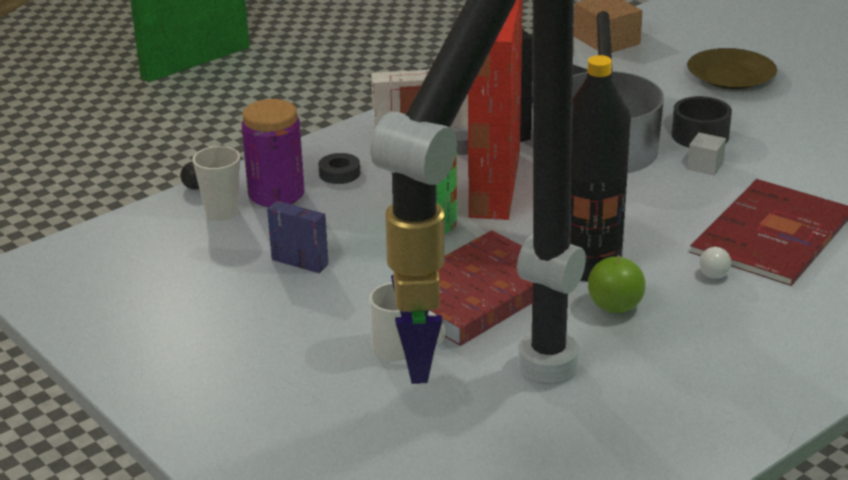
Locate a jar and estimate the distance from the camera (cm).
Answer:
[272, 152], 214.7 cm

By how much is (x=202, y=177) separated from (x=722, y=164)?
0.793 m

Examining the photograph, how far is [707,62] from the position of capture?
8.433 feet

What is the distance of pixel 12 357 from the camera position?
327.0cm

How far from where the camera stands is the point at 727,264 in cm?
200.1

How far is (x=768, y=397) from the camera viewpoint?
1.804 meters

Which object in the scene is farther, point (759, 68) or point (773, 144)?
point (759, 68)

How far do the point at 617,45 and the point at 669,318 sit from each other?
2.680 feet

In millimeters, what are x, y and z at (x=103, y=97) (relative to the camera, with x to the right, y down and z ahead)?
(-935, -416, 4335)

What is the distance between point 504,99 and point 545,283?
38.4 cm

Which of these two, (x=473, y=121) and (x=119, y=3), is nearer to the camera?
(x=473, y=121)

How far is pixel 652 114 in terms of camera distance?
223.6cm

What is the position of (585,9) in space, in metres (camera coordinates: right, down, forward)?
(0.286, -0.409, 2.634)

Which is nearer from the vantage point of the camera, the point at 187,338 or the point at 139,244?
the point at 187,338

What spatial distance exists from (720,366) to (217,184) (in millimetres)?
760

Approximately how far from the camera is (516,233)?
83.89 inches

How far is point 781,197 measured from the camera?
217.9cm

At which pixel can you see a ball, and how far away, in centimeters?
(715, 263), 199.7 centimeters

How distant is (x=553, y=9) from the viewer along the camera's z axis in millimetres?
1568
